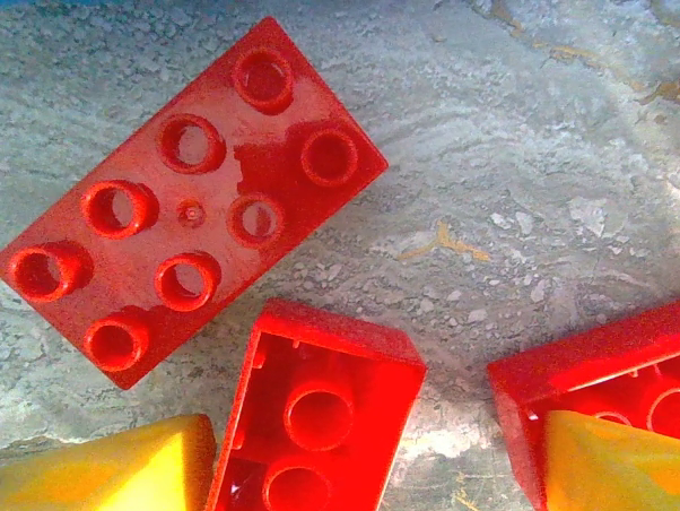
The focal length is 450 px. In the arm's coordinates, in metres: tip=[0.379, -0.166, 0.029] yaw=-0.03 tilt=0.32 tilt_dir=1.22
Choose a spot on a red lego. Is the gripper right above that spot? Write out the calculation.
Red lego: pixel (254, 155)
Spot straight below the gripper: (373, 438)
Error right in the picture ≈ -0.021 m
Error up in the picture ≈ 0.057 m
Picture right, in the arm's axes = (cos(yaw), sin(yaw)) = (cos(-0.03), sin(-0.03)) = (1.000, -0.030)
Picture up, in the arm's axes = (-sin(yaw), cos(yaw)) = (0.030, 1.000)
Move = error right × picture right + error up × picture up = -0.021 × (1.000, -0.030) + 0.057 × (0.030, 1.000) = (-0.019, 0.058) m
Target = tip + move = (0.379, -0.166) + (-0.019, 0.058) = (0.360, -0.108) m
Length of the move = √((-0.019)² + 0.058²) = 0.061 m
Lined up (within 0.02 m)? 0.061 ≥ 0.02, so no
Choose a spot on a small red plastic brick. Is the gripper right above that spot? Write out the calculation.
Small red plastic brick: pixel (646, 372)
Spot straight below the gripper: (373, 438)
Error right in the picture ≈ 0.059 m
Error up in the picture ≈ 0.014 m
Picture right, in the arm's axes = (cos(yaw), sin(yaw)) = (cos(-0.03), sin(-0.03)) = (1.000, -0.030)
Picture up, in the arm's axes = (-sin(yaw), cos(yaw)) = (0.030, 1.000)
Move = error right × picture right + error up × picture up = 0.059 × (1.000, -0.030) + 0.014 × (0.030, 1.000) = (0.059, 0.012) m
Target = tip + move = (0.379, -0.166) + (0.059, 0.012) = (0.438, -0.154) m
Length of the move = √(0.059² + 0.012²) = 0.060 m
Lined up (within 0.02 m)? 0.060 ≥ 0.02, so no
